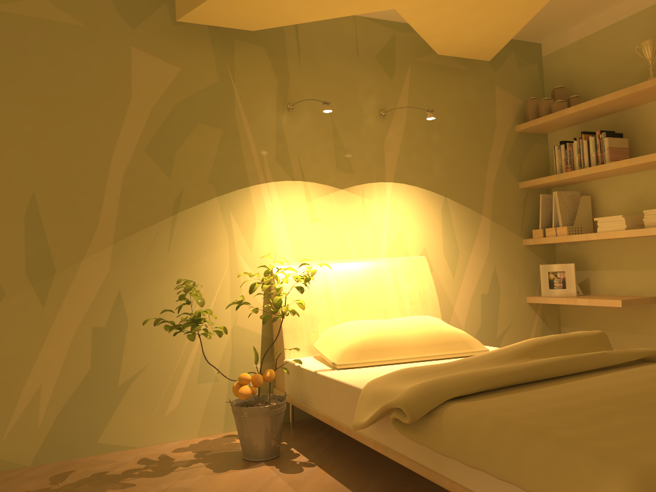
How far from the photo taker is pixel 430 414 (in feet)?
5.66

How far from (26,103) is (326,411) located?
203cm

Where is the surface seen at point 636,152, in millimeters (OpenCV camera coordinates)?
(1895, -576, 3520)

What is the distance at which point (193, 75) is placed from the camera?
3.10 m

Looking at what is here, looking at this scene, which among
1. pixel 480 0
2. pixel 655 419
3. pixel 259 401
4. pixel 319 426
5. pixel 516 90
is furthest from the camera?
pixel 516 90

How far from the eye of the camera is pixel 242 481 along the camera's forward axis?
7.70 feet

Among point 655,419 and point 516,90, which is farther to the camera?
point 516,90

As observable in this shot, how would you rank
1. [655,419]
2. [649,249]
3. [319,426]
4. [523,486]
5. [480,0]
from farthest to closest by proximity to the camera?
[649,249], [319,426], [480,0], [655,419], [523,486]

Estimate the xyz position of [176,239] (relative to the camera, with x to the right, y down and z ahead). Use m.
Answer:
(-0.80, -0.03, 3.02)

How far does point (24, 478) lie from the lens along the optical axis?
2.52 m

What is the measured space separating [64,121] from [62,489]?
5.56 ft

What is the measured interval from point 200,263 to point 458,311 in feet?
5.61

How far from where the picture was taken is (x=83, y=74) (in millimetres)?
2872

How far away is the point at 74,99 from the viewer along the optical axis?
9.34 ft

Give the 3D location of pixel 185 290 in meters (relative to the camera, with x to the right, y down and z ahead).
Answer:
(-0.59, 0.19, 2.38)

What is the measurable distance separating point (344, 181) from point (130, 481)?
6.43 feet

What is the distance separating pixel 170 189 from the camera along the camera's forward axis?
3.02 meters

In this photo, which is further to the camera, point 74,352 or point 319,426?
point 319,426

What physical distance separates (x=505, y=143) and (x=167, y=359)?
2.64 m

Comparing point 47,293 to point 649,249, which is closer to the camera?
point 47,293

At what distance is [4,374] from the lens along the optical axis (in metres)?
2.66

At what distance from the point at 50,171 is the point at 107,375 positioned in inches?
40.9

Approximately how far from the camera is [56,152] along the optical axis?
2801 mm
